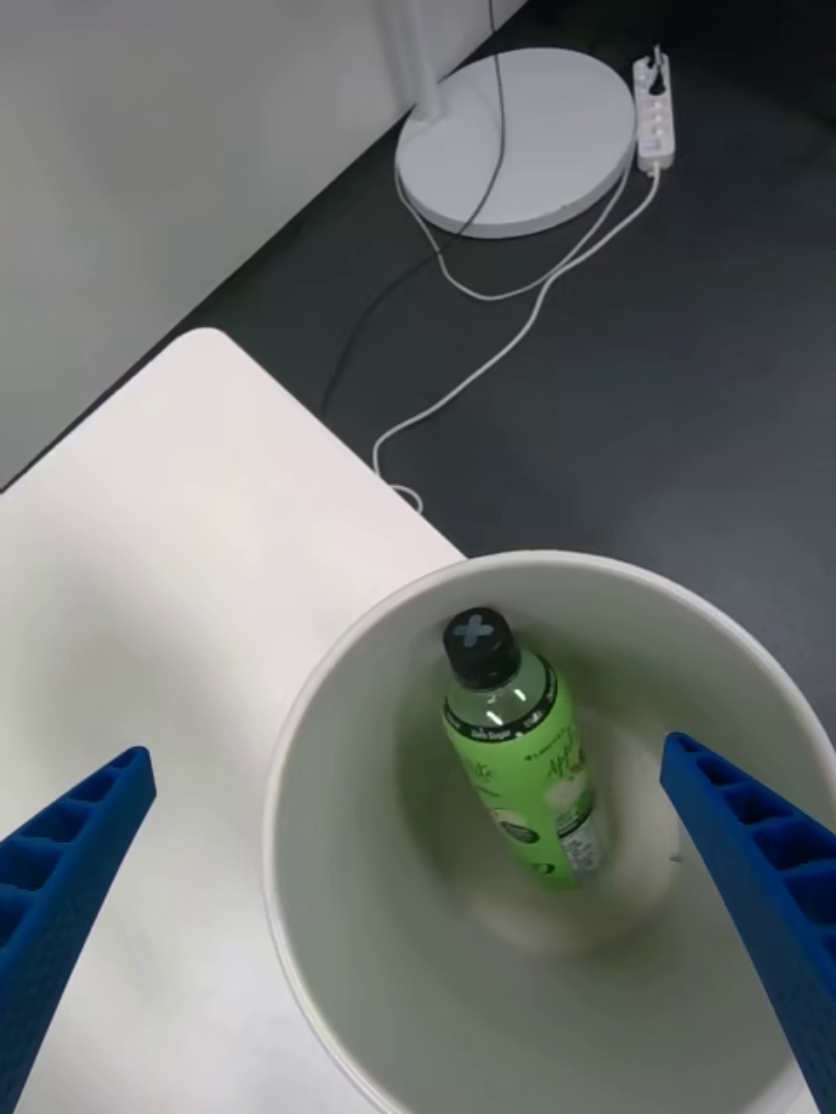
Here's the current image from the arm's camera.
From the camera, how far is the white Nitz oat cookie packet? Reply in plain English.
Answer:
I don't see the white Nitz oat cookie packet anywhere in the frame.
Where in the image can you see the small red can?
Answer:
I can't spot any small red can.
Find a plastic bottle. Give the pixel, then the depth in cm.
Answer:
516,747, 30.6 centimetres
